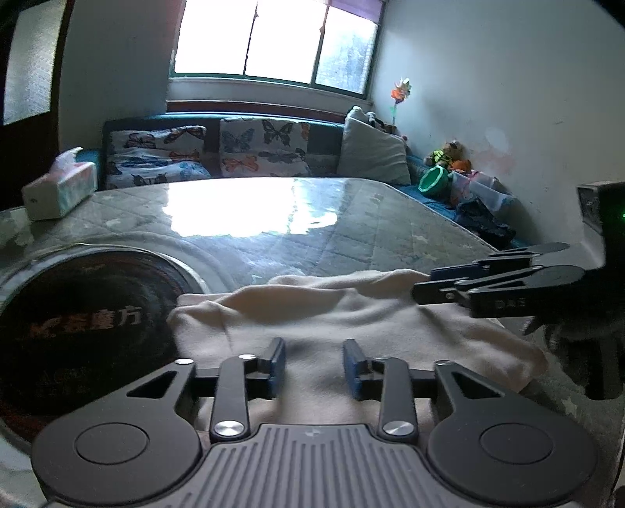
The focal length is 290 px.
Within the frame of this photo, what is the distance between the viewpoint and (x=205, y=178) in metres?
1.481

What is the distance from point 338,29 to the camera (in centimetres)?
221.9

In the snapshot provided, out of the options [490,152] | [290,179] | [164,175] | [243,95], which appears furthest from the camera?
[243,95]

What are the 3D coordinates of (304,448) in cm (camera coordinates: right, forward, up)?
(-0.2, 5.5, -3.8)

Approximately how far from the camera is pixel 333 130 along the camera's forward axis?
198.5 cm

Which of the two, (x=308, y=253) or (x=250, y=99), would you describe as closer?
(x=308, y=253)

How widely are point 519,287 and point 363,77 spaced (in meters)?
3.361

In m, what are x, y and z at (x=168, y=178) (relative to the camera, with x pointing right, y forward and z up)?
(-0.767, 1.330, 0.495)

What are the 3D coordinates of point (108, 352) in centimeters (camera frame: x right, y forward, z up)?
(-15.1, 16.9, -5.8)

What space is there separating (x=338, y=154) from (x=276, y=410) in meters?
2.180

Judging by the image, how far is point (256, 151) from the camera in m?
1.689

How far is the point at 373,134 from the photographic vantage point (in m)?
2.031

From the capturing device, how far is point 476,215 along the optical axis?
1.441 m

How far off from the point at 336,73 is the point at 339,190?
277.5 centimetres

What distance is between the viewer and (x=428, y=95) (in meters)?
2.107

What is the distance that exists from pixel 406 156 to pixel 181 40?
2.240 meters

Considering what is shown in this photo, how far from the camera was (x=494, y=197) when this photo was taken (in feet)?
5.166

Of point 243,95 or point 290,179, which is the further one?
point 243,95

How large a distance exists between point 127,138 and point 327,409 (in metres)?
1.810

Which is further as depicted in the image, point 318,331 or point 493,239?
point 493,239

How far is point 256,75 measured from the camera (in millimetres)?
2234

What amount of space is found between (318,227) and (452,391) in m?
0.335

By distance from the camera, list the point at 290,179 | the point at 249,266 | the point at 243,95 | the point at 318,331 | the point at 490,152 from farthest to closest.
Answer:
1. the point at 243,95
2. the point at 490,152
3. the point at 290,179
4. the point at 249,266
5. the point at 318,331
